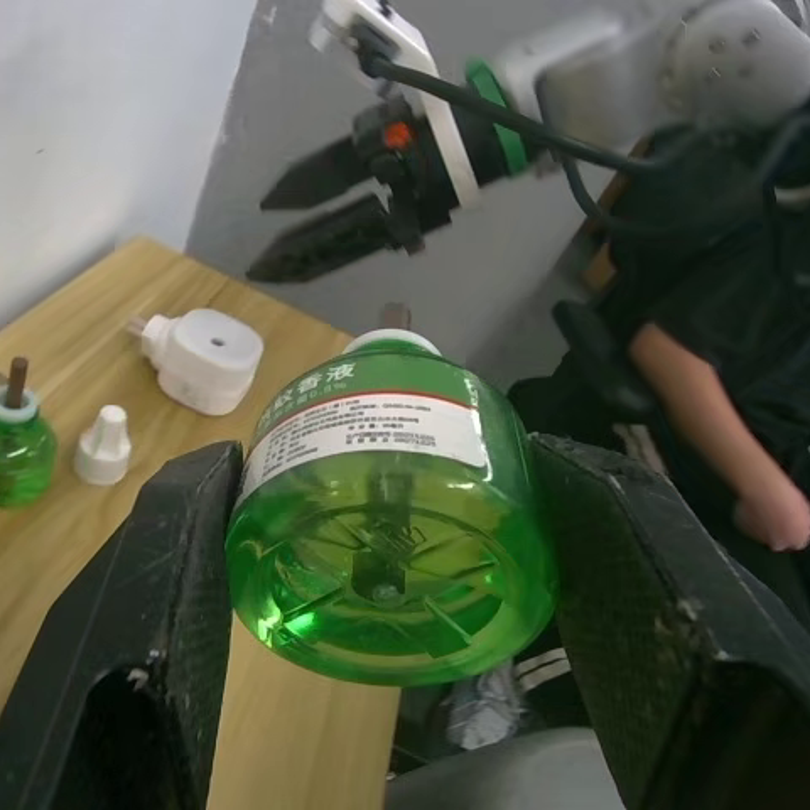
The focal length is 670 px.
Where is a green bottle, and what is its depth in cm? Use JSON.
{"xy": [385, 508], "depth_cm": 7.9}
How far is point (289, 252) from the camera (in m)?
0.321
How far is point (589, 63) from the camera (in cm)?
27.2
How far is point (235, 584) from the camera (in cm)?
9.0
